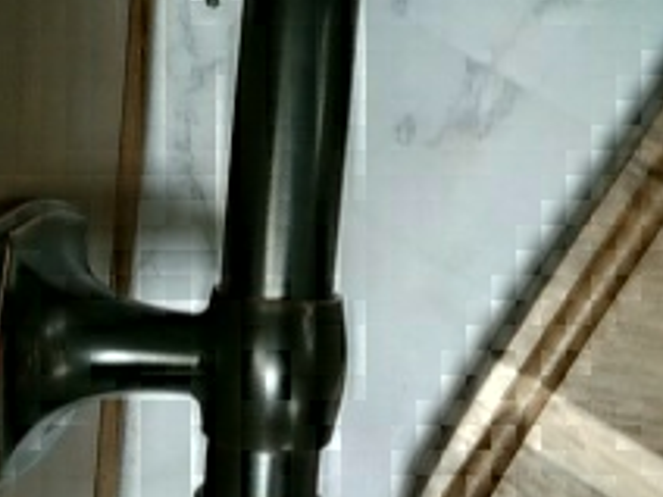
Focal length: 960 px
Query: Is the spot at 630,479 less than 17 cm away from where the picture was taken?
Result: No.
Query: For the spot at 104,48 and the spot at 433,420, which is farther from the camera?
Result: The spot at 433,420.
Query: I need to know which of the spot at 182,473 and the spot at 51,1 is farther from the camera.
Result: The spot at 182,473.
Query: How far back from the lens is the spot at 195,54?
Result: Approximately 25.0 cm.
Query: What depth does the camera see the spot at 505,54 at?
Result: Approximately 24.6 cm.
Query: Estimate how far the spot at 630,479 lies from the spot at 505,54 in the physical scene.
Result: Approximately 10.8 cm.
